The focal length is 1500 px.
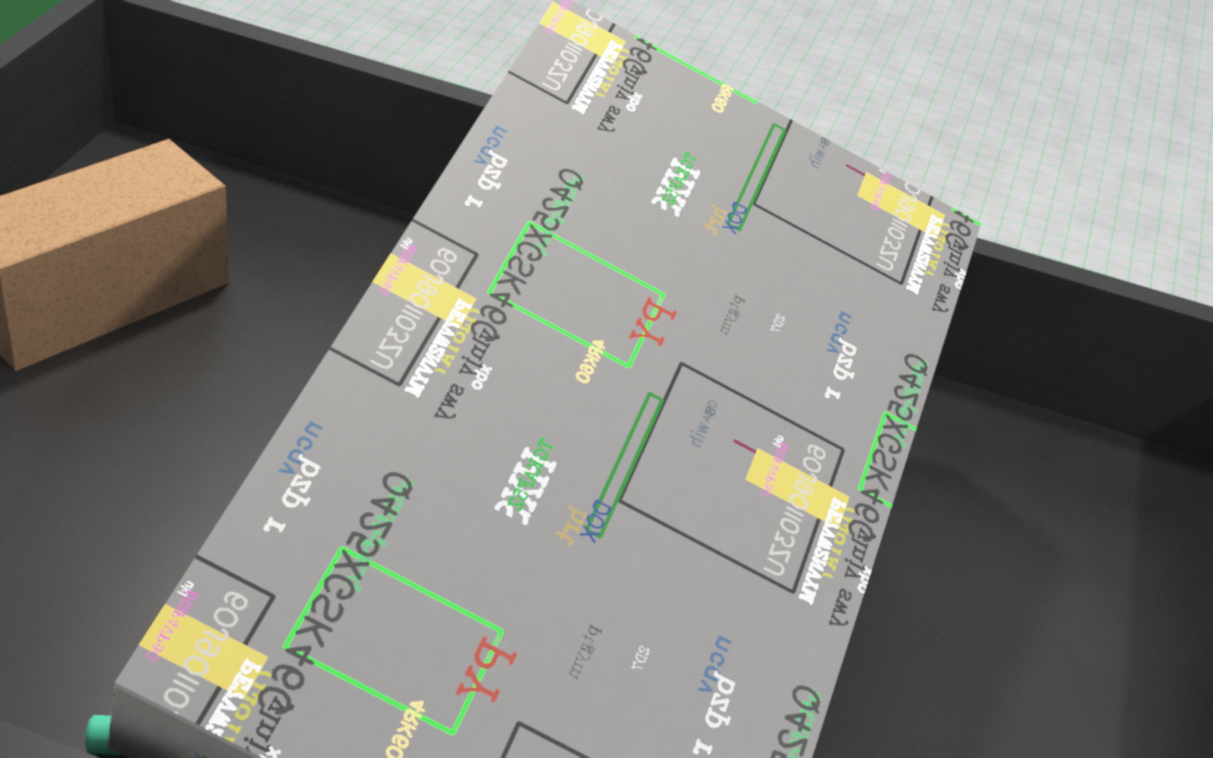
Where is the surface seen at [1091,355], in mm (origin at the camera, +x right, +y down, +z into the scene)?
(220, -11, 681)

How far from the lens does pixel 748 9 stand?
2351mm

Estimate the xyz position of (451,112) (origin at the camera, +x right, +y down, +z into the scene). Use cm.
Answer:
(-7.3, -12.6, 71.1)

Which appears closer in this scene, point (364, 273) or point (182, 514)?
point (182, 514)

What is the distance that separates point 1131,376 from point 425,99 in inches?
13.81

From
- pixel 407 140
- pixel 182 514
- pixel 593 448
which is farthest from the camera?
pixel 407 140

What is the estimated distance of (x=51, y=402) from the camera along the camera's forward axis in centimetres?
62.1

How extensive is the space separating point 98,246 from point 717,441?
0.289 metres

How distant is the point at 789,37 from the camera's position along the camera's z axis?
7.550 ft

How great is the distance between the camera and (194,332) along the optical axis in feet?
2.184

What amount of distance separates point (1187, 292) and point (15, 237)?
1.644 meters

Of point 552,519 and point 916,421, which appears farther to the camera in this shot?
point 916,421

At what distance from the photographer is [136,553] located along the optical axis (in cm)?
56.7

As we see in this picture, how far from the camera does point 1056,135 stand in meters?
2.185

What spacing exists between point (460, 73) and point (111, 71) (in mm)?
1355

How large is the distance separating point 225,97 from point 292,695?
0.417 meters

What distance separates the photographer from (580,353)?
50.2 cm

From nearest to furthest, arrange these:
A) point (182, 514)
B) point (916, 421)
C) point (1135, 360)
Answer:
point (916, 421) < point (182, 514) < point (1135, 360)

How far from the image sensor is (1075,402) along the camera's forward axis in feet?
2.292

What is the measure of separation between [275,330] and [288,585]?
0.263m

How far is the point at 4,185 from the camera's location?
0.703 meters

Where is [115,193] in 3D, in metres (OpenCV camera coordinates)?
(-0.210, -0.079, 0.642)
